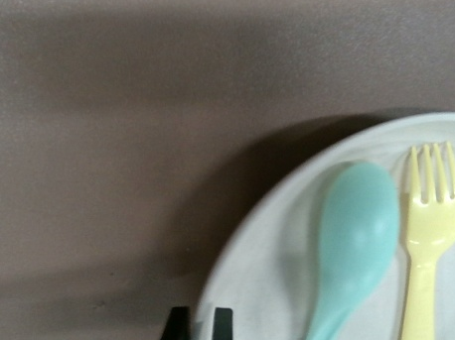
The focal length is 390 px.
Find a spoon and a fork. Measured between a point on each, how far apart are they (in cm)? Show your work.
Spoon: pixel (360, 207), depth ≈ 15.3 cm
Fork: pixel (435, 210), depth ≈ 17.3 cm
Difference in the image plane ≈ 4.1 cm
Depth difference = 17.3 − 15.3 = 2.0 cm
Total distance = √(difference in the image plane² + depth difference²) = √(4.1² + 2.0²) = 4.6 cm
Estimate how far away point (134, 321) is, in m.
0.171
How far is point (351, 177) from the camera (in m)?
0.157
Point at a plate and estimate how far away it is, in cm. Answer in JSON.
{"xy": [263, 278], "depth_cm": 17.4}
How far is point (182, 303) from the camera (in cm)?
17.5
